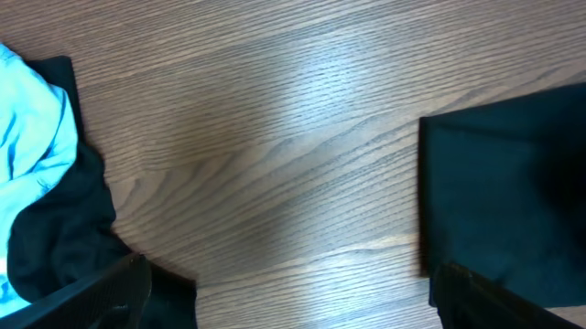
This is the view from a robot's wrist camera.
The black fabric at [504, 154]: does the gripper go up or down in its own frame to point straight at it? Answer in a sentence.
For pointing at the black fabric at [504, 154], the required vertical shift in the gripper's frame is down.
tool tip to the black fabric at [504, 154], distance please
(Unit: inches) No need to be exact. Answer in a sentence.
The distance separating the black fabric at [504, 154] from the fingertips is 11 inches.
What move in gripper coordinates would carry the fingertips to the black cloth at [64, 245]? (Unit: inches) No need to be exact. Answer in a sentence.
The fingertips will meet the black cloth at [64, 245] after a gripper-frame move of 8 inches left, 4 inches down and 5 inches forward.
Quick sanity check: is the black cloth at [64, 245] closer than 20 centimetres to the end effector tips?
No.
